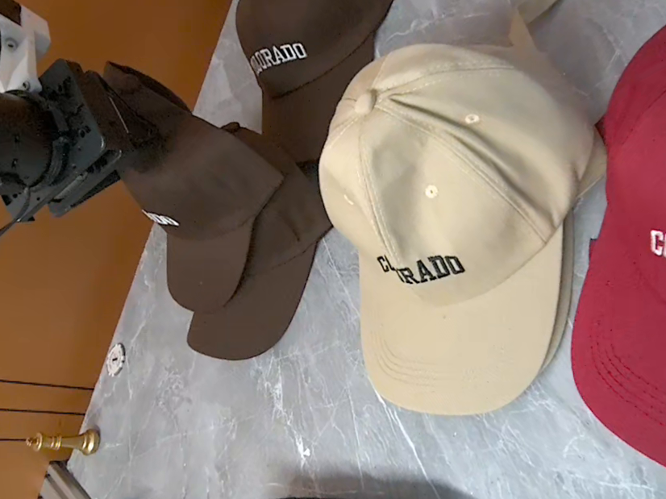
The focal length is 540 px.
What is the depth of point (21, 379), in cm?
71.1
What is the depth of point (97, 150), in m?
0.365
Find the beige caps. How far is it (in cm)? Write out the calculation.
Pixel: (456, 202)
Edges: (429, 42), (520, 394)
Size in the image = sqrt((520 - 429)**2 + (394 - 42)**2) = 364 px
Actual size ~ 23.0 cm
Distance = focal length * actual size / size in the image = 540 * 23.0 / 364 = 34.1 cm
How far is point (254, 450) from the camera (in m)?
0.538
